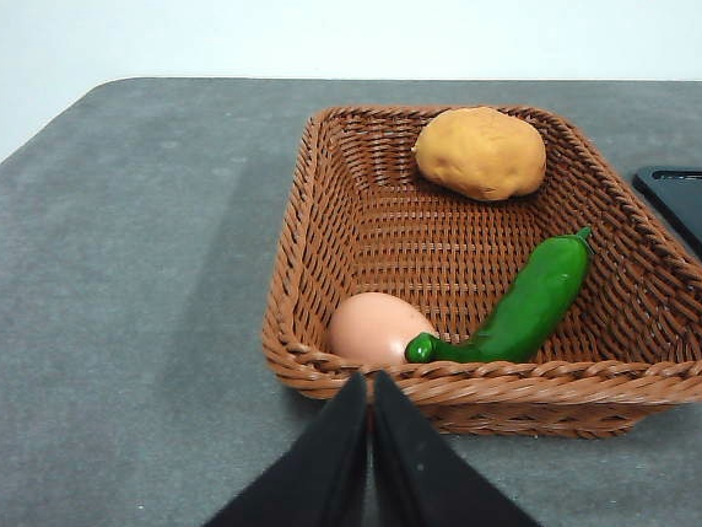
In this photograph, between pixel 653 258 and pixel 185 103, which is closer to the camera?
pixel 653 258

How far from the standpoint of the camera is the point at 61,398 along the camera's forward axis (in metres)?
0.272

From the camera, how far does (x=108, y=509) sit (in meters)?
0.225

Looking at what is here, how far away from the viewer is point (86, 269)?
36.1 centimetres

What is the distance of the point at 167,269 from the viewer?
1.184ft

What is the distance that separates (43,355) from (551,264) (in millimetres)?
269

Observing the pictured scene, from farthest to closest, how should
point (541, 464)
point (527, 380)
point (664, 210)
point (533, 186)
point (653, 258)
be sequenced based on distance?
point (664, 210)
point (533, 186)
point (653, 258)
point (541, 464)
point (527, 380)

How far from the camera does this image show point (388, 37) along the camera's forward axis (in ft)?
2.230

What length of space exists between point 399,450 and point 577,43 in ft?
2.382

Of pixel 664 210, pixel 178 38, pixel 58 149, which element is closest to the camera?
pixel 664 210

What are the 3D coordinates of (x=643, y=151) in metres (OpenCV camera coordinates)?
(0.276, -0.105, 0.517)

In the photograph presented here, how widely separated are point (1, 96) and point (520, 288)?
70.7 centimetres

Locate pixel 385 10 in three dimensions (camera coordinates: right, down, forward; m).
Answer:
(0.042, -0.302, 0.661)

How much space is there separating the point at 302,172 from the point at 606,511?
235 mm

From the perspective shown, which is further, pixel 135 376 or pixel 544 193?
pixel 544 193

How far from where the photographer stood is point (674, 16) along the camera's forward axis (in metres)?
0.670

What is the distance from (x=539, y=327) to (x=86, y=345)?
233 mm

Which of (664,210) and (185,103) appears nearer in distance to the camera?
(664,210)

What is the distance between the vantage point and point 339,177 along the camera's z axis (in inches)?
15.63

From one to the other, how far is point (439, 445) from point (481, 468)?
0.167m

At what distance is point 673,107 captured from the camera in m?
0.622

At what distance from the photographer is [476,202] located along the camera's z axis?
1.348 ft

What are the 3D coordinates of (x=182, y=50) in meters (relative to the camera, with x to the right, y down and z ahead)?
(-0.205, -0.258, 0.684)
